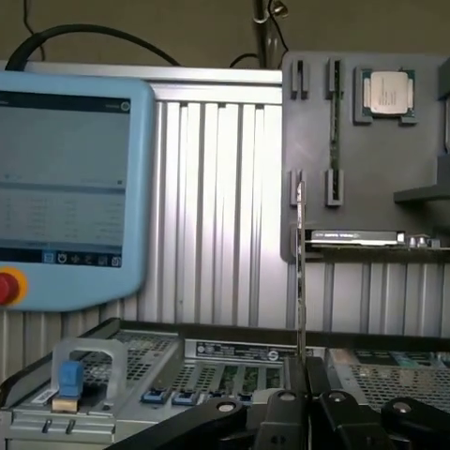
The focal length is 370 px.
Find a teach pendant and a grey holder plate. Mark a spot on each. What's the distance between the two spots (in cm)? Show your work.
Teach pendant: pixel (55, 187), depth ≈ 35.4 cm
Grey holder plate: pixel (415, 160), depth ≈ 38.1 cm
Difference in the image plane ≈ 36.0 cm
Depth difference = 38.1 - 35.4 = 2.7 cm
Straight-line distance = √(difference in the image plane² + depth difference²) = √(36.0² + 2.7²) = 36.1 cm
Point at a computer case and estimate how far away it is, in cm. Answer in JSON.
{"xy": [256, 361], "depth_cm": 37.5}
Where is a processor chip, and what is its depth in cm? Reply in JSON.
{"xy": [386, 90], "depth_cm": 36.6}
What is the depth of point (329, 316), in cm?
39.1
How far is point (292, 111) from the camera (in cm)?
37.8
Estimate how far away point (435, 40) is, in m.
1.24
